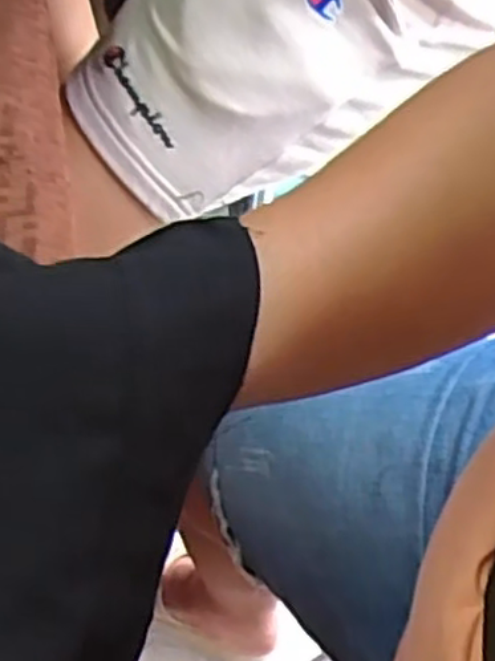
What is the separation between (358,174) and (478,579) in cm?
13.6

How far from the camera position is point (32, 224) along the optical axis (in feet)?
1.209

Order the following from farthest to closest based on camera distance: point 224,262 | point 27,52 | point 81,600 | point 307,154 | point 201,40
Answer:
point 307,154 → point 201,40 → point 27,52 → point 224,262 → point 81,600

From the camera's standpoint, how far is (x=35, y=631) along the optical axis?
0.182 meters

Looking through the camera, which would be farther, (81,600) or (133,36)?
(133,36)

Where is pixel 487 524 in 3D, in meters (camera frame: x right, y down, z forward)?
(0.080, 0.066, 0.303)

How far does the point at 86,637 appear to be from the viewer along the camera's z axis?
190 mm

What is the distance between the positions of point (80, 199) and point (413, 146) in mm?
343

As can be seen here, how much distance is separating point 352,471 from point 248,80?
0.915ft

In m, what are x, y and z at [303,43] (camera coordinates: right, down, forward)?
(0.035, -0.189, 0.610)

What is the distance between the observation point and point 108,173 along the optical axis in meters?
0.591

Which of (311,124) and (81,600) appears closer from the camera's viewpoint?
(81,600)

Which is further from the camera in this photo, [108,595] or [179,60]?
[179,60]

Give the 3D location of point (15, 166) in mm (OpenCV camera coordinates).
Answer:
(-100, -70, 382)

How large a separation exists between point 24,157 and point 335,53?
295 millimetres

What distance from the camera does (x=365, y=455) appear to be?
465 mm

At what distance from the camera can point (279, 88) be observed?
608mm

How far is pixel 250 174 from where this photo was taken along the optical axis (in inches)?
25.28

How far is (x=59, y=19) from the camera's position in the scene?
1028mm

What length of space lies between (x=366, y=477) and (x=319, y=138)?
279 mm

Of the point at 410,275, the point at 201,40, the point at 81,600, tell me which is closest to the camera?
the point at 81,600

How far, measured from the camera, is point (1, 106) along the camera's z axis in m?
0.397

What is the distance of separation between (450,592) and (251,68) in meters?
0.404
